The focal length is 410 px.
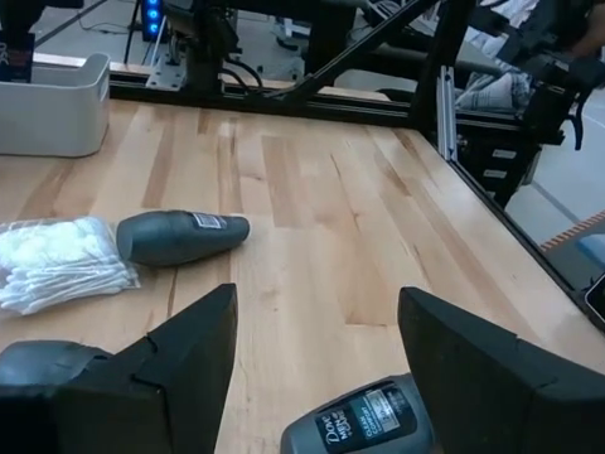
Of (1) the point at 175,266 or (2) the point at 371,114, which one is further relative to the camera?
(2) the point at 371,114

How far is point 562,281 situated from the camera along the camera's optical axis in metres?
0.408

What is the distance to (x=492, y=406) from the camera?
0.226 ft

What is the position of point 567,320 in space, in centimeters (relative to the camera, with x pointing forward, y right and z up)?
(36.5, 23.2, -8.2)

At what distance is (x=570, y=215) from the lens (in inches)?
99.06

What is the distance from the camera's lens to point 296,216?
426mm

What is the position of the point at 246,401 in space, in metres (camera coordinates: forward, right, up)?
(0.247, -0.035, -0.107)

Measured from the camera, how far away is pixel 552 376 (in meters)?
0.063

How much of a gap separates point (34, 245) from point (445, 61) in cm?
61.2

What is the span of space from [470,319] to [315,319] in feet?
0.768

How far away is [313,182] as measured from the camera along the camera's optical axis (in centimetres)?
49.1

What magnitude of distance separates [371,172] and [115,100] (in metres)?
0.384

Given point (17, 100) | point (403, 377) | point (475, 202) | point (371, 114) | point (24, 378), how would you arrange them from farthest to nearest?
1. point (371, 114)
2. point (475, 202)
3. point (17, 100)
4. point (403, 377)
5. point (24, 378)

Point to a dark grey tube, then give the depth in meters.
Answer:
(364, 421), 0.216 meters

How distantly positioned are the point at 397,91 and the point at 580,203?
2.437 metres

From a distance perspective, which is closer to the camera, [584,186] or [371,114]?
[371,114]

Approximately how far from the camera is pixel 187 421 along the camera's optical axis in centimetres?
6.7

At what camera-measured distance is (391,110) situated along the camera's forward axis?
71.3 centimetres
